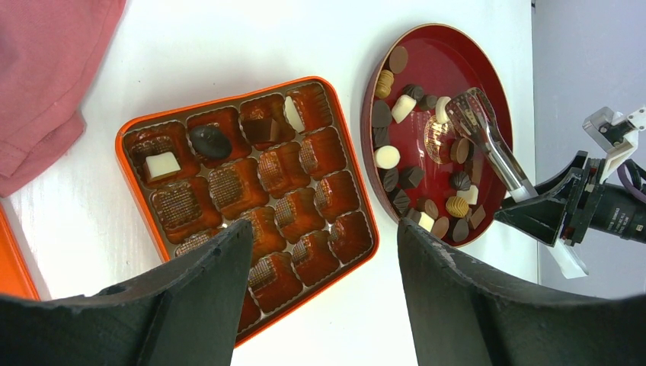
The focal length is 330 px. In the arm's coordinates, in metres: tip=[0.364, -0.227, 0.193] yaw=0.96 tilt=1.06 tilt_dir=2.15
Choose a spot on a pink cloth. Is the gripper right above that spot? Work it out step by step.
Pink cloth: pixel (57, 32)
Where the gripper would land: (218, 215)
Offset right in the picture: about -0.114 m
Offset up in the picture: about 0.119 m
Picture right, in the arm's axes = (cos(yaw), sin(yaw)) = (cos(0.96), sin(0.96)) = (0.574, 0.819)
Picture up, in the arm's axes = (-sin(yaw), cos(yaw)) = (-0.819, 0.574)
Move = offset right * picture right + offset up * picture up = -0.114 * (0.574, 0.819) + 0.119 * (-0.819, 0.574) = (-0.163, -0.025) m
Target = tip + move = (0.364, -0.227) + (-0.163, -0.025) = (0.201, -0.252) m
Length of the move = sqrt((-0.163)^2 + (-0.025)^2) = 0.165 m
Lined up (within 0.02 m)? 0.165 >= 0.02, so no
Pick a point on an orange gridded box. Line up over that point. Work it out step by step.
Orange gridded box: pixel (286, 184)
Where the gripper would land: (218, 215)
Offset right in the picture: about 0.052 m
Offset up in the picture: about 0.028 m
Picture right, in the arm's axes = (cos(yaw), sin(yaw)) = (cos(0.96), sin(0.96)) = (0.574, 0.819)
Picture up, in the arm's axes = (-sin(yaw), cos(yaw)) = (-0.819, 0.574)
Move = offset right * picture right + offset up * picture up = 0.052 * (0.574, 0.819) + 0.028 * (-0.819, 0.574) = (0.007, 0.059) m
Target = tip + move = (0.364, -0.227) + (0.007, 0.059) = (0.371, -0.168) m
Length of the move = sqrt(0.007^2 + 0.059^2) = 0.059 m
Lined up to begin with (within 0.02 m)? 0.059 >= 0.02, so no
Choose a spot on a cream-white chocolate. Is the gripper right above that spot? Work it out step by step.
Cream-white chocolate: pixel (404, 104)
Where the gripper would land: (218, 215)
Offset right in the picture: about 0.212 m
Offset up in the picture: about 0.129 m
Picture right, in the arm's axes = (cos(yaw), sin(yaw)) = (cos(0.96), sin(0.96)) = (0.574, 0.819)
Picture up, in the arm's axes = (-sin(yaw), cos(yaw)) = (-0.819, 0.574)
Move = offset right * picture right + offset up * picture up = 0.212 * (0.574, 0.819) + 0.129 * (-0.819, 0.574) = (0.016, 0.248) m
Target = tip + move = (0.364, -0.227) + (0.016, 0.248) = (0.380, 0.021) m
Length of the move = sqrt(0.016^2 + 0.248^2) = 0.249 m
Lined up (within 0.02 m)? 0.249 >= 0.02, so no
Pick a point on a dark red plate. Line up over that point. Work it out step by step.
Dark red plate: pixel (449, 68)
Where the gripper would land: (218, 215)
Offset right in the picture: about 0.329 m
Offset up in the picture: about 0.208 m
Picture right, in the arm's axes = (cos(yaw), sin(yaw)) = (cos(0.96), sin(0.96)) = (0.574, 0.819)
Picture up, in the arm's axes = (-sin(yaw), cos(yaw)) = (-0.819, 0.574)
Move = offset right * picture right + offset up * picture up = 0.329 * (0.574, 0.819) + 0.208 * (-0.819, 0.574) = (0.018, 0.389) m
Target = tip + move = (0.364, -0.227) + (0.018, 0.389) = (0.382, 0.162) m
Length of the move = sqrt(0.018^2 + 0.389^2) = 0.389 m
Lined up to begin with (within 0.02 m)? 0.389 >= 0.02, so no
